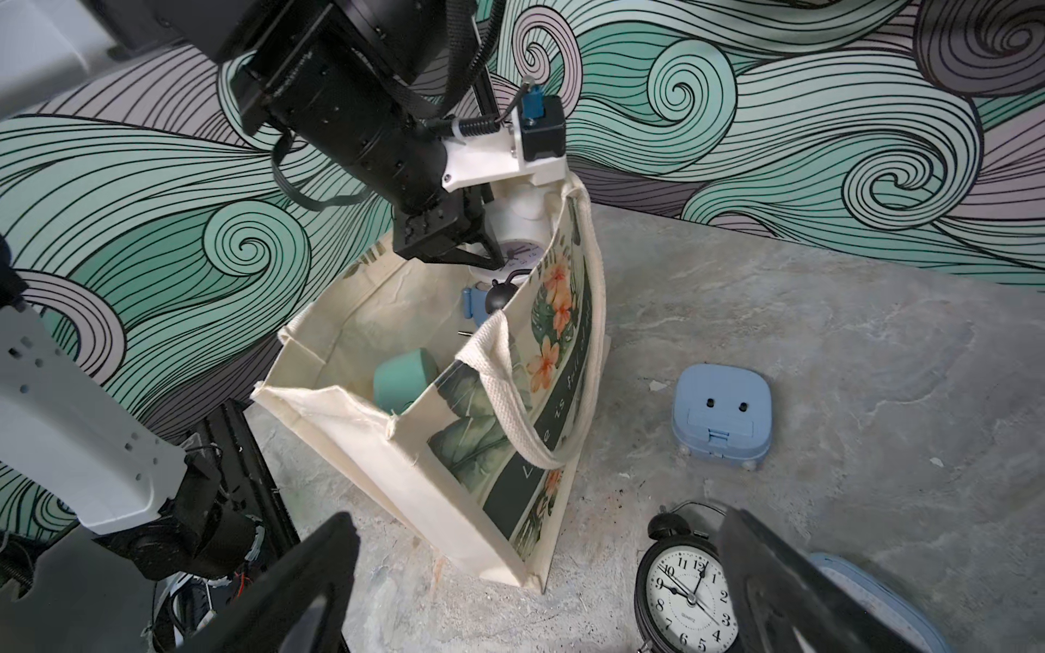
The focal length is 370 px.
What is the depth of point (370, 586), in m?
0.380
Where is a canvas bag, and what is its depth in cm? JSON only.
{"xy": [466, 466], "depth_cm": 22.7}
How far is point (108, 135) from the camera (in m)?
0.473
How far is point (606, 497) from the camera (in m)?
0.382
